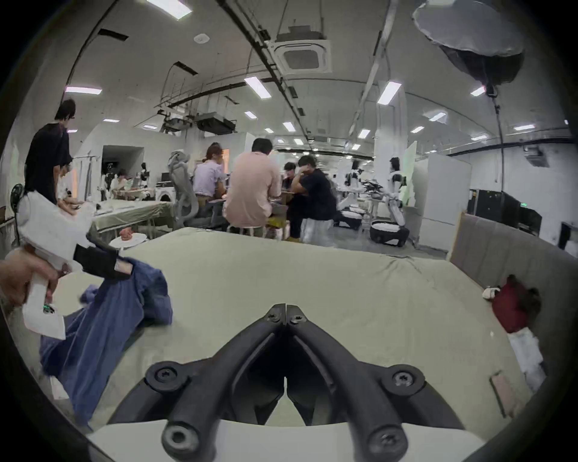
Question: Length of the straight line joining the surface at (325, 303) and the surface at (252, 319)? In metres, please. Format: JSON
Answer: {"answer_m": 0.230}

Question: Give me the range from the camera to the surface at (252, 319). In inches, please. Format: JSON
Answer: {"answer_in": 16.4}

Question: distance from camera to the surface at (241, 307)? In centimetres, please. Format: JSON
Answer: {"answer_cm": 46.0}

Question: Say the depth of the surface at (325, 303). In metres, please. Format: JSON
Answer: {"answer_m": 0.503}

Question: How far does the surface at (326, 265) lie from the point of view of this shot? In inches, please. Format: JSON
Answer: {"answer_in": 30.2}

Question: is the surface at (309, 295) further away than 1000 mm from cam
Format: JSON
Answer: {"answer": false}

